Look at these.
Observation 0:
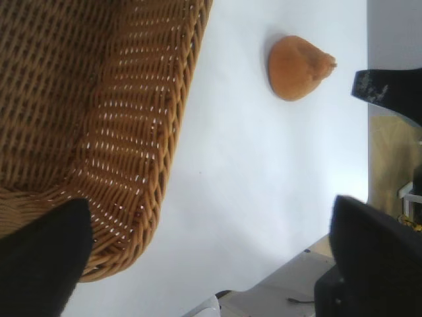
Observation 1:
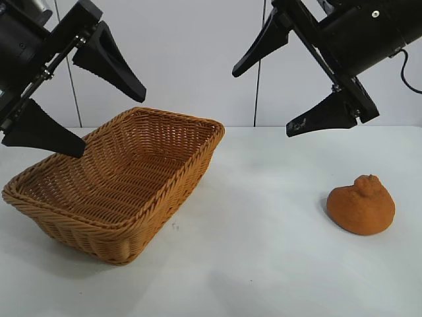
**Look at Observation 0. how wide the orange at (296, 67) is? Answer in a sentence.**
It measures about 7.6 cm.

